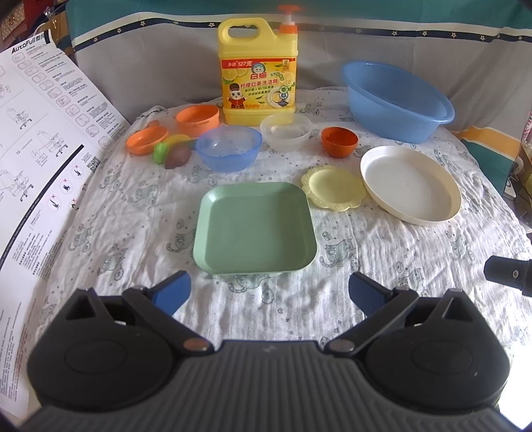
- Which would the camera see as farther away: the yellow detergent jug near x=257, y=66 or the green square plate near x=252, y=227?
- The yellow detergent jug is more distant.
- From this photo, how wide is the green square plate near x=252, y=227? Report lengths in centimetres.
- Probably around 14.4 cm.
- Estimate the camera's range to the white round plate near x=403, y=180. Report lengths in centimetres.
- Maybe 37.6 cm.
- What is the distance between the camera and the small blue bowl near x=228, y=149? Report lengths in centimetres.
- Somewhere near 41.3 cm.
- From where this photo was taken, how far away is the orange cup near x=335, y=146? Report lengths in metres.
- Around 0.386 m.
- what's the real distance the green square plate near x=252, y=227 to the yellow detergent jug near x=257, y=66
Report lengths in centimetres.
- Looks like 29.9 cm.
